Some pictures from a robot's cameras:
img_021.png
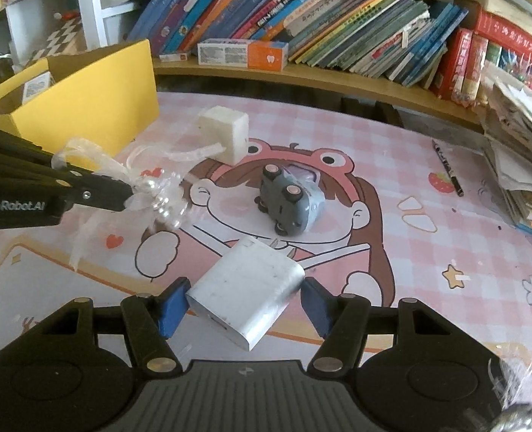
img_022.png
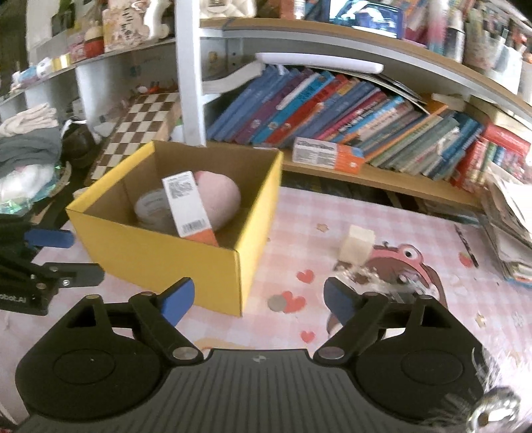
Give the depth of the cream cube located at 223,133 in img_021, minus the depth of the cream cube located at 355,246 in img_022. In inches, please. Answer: -2.5
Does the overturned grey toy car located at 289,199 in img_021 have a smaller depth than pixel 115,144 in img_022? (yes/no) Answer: yes
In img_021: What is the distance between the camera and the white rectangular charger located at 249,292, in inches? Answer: 5.0
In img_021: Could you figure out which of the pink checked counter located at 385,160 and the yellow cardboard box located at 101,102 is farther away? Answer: pink checked counter
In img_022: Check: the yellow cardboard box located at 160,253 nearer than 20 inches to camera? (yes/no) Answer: yes
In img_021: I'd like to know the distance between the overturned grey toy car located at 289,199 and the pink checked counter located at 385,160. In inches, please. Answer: 7.2
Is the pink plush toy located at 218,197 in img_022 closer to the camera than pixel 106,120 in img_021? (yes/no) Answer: no
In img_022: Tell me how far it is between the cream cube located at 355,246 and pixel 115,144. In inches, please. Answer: 20.4
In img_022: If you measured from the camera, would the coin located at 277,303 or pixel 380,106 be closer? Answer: coin located at 277,303
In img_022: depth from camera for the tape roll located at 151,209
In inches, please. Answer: 16.5
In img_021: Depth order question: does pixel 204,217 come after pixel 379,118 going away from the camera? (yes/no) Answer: no
